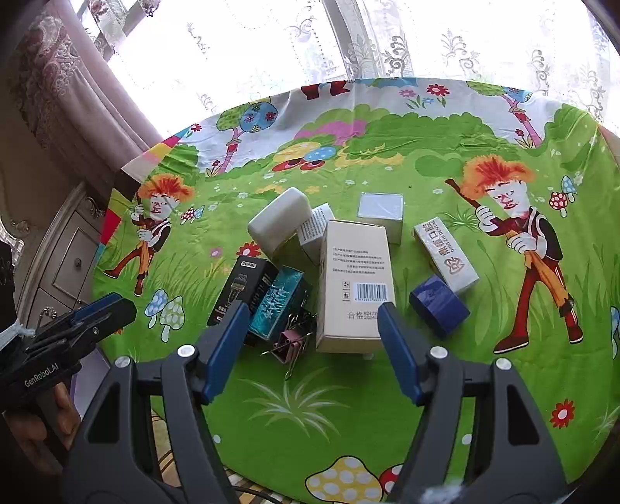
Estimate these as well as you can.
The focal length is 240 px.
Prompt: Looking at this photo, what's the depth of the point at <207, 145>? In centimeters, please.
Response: 51.0

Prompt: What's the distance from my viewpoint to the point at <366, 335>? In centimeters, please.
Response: 13.9

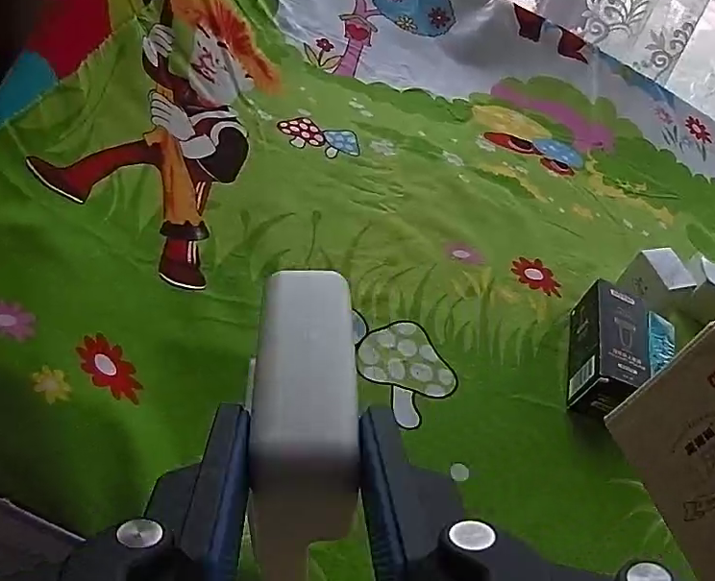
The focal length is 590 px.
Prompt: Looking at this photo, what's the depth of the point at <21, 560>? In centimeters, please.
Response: 21.6

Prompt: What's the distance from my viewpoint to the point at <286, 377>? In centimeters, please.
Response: 12.0

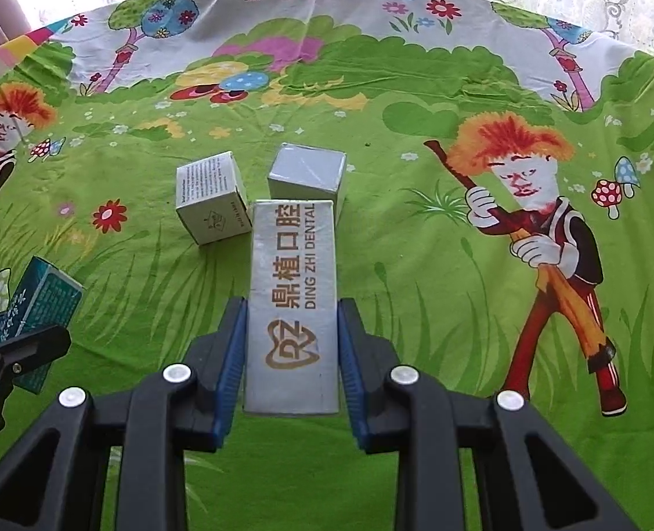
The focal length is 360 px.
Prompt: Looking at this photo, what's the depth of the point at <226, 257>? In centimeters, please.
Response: 22.7

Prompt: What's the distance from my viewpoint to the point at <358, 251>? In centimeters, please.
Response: 22.6

